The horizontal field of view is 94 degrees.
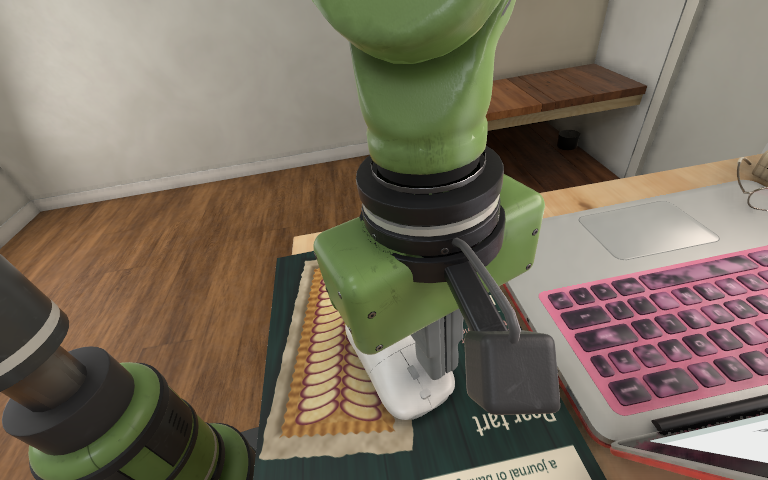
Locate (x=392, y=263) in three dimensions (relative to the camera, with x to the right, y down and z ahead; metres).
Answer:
(0.004, 0.010, 0.150)

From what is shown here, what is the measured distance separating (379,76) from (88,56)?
2.324 meters

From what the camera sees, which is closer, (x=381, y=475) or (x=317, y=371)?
(x=381, y=475)

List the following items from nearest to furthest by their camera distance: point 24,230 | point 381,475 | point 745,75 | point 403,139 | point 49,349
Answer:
point 403,139, point 381,475, point 49,349, point 745,75, point 24,230

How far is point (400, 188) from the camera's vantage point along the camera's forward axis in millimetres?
140

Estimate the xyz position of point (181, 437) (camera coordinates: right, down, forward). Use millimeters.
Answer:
(-292, 285, 517)

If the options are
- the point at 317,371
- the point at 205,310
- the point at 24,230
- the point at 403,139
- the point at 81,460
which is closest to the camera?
the point at 403,139

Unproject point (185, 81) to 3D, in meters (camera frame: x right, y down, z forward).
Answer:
(-1.035, -0.826, 1.869)

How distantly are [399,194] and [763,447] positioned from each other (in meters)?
0.198

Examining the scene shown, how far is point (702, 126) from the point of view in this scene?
36.45 inches

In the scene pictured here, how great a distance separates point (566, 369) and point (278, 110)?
207.2 cm

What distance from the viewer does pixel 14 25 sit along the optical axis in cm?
163.6

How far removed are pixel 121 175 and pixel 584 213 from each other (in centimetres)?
251.8

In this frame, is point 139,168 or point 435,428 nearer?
point 435,428

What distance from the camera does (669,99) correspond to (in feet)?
3.306

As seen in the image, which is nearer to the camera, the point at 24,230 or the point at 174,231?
the point at 174,231

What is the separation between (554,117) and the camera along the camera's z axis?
107.2 centimetres

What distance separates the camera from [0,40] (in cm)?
166.3

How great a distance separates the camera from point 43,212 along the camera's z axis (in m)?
2.188

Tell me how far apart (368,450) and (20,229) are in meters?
2.756

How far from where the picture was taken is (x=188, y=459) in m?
0.533

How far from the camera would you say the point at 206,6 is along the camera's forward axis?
168.4 centimetres

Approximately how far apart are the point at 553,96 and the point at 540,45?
9.90 inches
